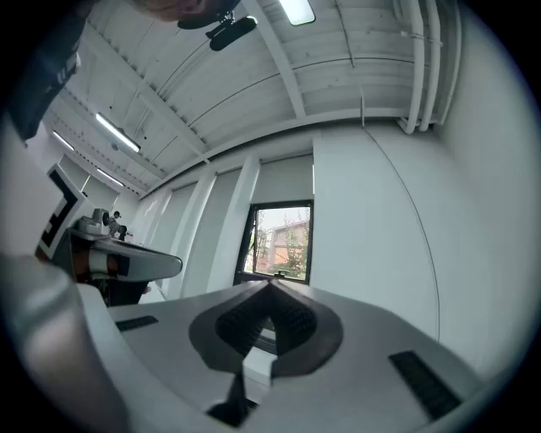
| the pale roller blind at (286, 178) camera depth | 1.39 meters |
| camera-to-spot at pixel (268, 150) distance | 1.55 meters |
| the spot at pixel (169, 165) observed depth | 2.38 meters |
